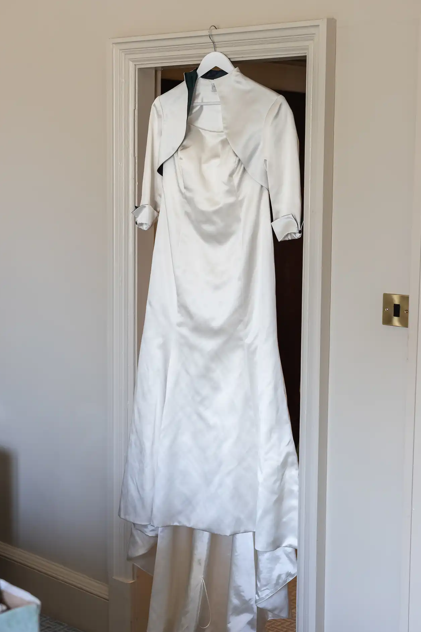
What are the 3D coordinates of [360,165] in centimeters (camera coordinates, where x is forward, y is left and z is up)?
(193, -41, 41)

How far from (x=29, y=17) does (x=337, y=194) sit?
132cm

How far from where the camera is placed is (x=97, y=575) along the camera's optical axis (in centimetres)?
257

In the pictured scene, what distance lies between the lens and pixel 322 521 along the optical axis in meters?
2.09

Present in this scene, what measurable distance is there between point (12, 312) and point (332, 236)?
1.32 meters

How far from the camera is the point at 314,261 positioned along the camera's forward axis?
1.99 m

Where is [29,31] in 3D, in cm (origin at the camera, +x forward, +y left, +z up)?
(250, 64, 100)

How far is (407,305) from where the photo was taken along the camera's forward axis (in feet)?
6.24

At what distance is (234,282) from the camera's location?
6.93 feet

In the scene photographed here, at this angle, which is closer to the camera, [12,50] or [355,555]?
[355,555]

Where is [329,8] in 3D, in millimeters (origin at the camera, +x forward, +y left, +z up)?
(1924, -325, 839)

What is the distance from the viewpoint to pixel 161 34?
2153 millimetres

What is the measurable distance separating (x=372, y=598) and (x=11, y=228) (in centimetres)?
178

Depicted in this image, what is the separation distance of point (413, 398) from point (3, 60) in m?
1.87

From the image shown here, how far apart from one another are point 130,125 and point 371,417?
1178mm

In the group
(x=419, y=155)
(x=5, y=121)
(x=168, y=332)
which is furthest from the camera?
(x=5, y=121)

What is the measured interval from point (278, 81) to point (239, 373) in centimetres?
238

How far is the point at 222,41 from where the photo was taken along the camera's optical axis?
2.06 meters

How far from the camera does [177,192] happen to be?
218cm

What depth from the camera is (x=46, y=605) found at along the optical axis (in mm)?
2689

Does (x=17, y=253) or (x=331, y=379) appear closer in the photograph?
(x=331, y=379)

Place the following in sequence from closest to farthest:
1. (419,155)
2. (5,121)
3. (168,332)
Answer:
(419,155)
(168,332)
(5,121)

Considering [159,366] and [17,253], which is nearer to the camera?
[159,366]
